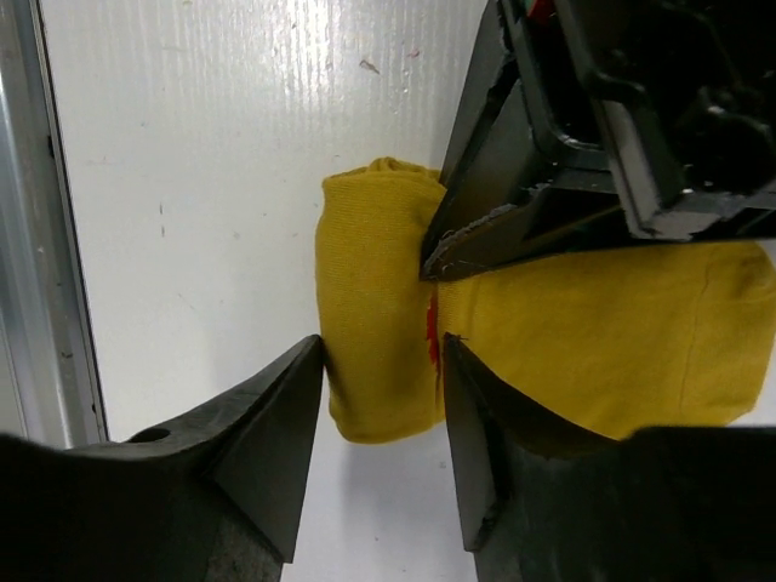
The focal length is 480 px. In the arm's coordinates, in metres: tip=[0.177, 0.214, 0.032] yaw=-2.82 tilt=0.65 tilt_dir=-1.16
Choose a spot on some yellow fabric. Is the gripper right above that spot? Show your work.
Yellow fabric: pixel (626, 340)
Where the gripper would land: (380, 347)
Error right in the image ≈ 0.082 m
Error up in the image ≈ -0.003 m
Image right, in the arm's axes = (cos(yaw), sin(yaw)) = (cos(-2.82), sin(-2.82)) = (-0.949, -0.316)
Image up, in the arm's axes = (-sin(yaw), cos(yaw)) = (0.316, -0.949)
Move = error right · image right + error up · image up = 0.082 · (-0.949, -0.316) + (-0.003) · (0.316, -0.949) = (-0.079, -0.023) m
Target = tip + move = (0.177, 0.214) + (-0.079, -0.023) = (0.098, 0.191) m
Distance to move = √((-0.079)² + (-0.023)²) = 0.082 m
Lined up (within 0.02 m)? 0.082 ≥ 0.02, so no
